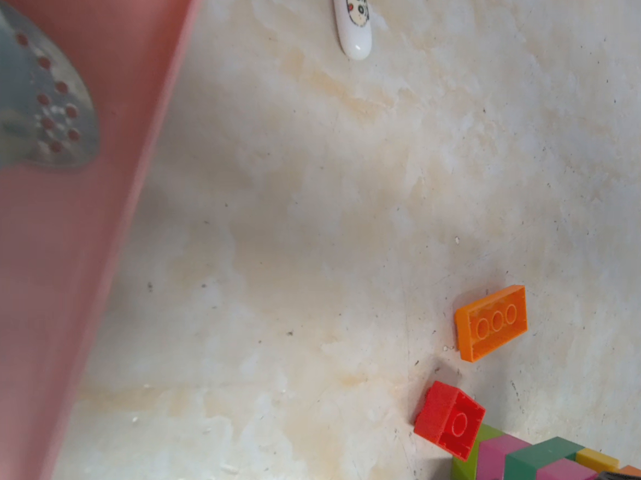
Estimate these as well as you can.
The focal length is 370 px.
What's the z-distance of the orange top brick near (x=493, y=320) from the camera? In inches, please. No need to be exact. about 10 inches
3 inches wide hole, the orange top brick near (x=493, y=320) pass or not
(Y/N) Y
